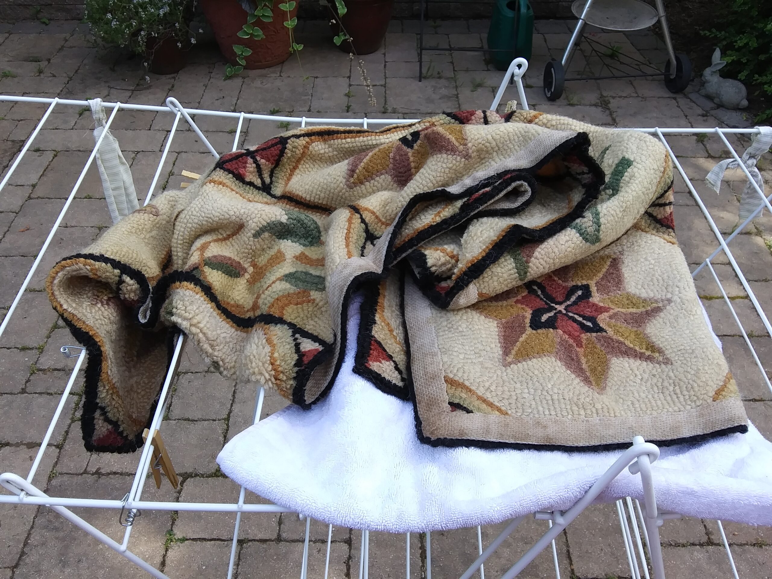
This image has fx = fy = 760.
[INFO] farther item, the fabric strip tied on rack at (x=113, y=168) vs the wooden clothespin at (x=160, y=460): fabric strip tied on rack
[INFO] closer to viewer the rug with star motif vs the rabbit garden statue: rug with star motif
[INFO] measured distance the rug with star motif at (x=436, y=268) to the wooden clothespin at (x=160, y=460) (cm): 42.1
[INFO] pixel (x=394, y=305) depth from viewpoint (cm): 97.2
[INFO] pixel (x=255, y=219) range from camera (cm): 104.7
